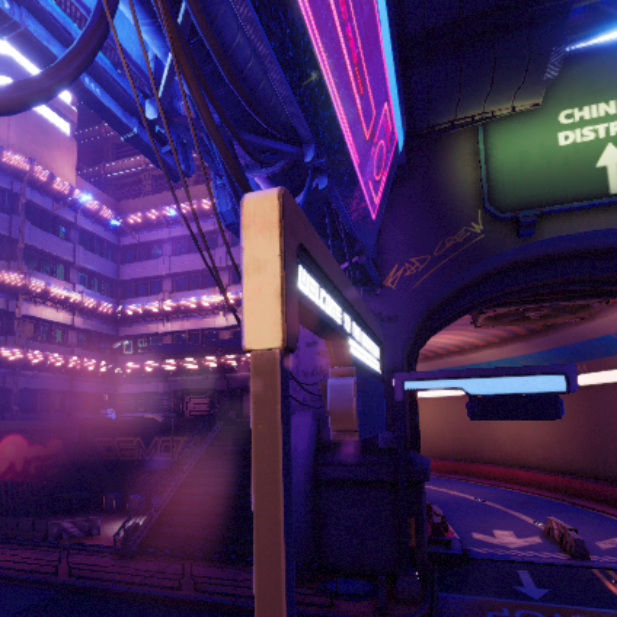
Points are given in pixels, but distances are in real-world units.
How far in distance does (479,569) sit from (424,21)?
18245 mm

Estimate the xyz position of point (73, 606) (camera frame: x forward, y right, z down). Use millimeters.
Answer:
(13621, -7730, 9786)

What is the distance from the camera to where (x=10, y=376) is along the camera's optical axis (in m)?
26.5

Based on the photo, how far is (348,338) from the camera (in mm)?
4771

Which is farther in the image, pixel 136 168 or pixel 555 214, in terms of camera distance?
pixel 136 168

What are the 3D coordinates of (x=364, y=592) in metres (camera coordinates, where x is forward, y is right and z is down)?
(14.26, 1.80, 9.25)

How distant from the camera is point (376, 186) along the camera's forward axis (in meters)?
13.8

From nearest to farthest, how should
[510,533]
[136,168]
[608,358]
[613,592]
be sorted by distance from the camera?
[613,592], [510,533], [608,358], [136,168]

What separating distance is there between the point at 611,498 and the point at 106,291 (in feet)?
127

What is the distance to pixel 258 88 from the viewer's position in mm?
8021

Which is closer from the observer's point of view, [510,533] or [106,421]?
[510,533]

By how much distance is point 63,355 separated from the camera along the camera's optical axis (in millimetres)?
30441

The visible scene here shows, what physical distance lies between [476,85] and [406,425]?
11.4 meters

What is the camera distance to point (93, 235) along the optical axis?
36.3 m

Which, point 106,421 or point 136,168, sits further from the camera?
point 136,168

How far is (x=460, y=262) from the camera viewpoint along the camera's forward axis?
60.0ft

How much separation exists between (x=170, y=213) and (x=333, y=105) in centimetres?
3079

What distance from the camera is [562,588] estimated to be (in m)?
15.7

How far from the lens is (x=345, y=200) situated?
37.1ft

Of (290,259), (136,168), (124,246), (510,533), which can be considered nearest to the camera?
(290,259)

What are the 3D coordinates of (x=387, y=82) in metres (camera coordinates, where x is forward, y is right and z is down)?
(12.49, 1.88, -5.46)

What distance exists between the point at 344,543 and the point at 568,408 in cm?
2510

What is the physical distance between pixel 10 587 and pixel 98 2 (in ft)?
62.5
